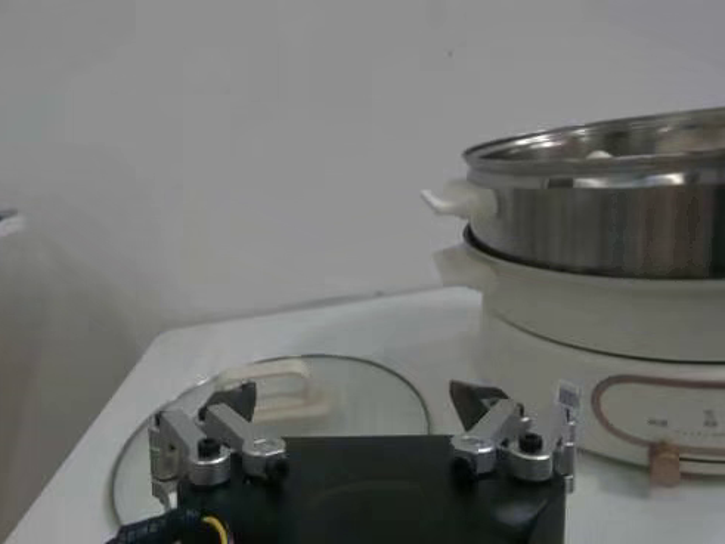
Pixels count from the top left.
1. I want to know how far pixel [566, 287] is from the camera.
~33.5 cm
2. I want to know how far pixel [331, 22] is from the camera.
~63.6 cm
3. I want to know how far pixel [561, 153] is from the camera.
~51.6 cm
